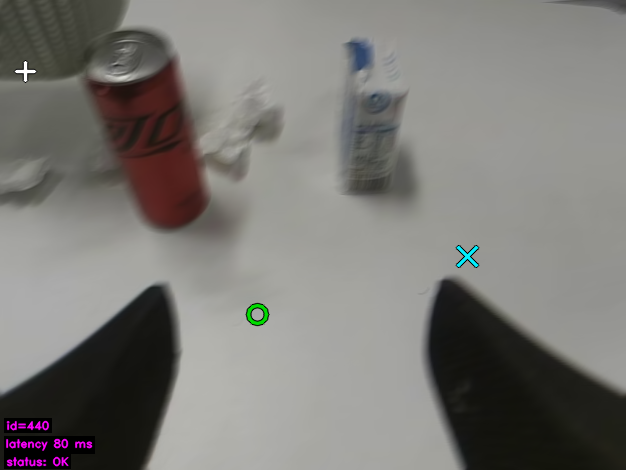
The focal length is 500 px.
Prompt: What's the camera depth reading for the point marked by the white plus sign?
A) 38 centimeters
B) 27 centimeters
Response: A)

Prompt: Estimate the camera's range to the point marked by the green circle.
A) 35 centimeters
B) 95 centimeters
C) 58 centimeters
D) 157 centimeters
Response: A)

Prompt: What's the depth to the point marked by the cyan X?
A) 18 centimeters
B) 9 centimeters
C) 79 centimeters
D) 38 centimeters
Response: D)

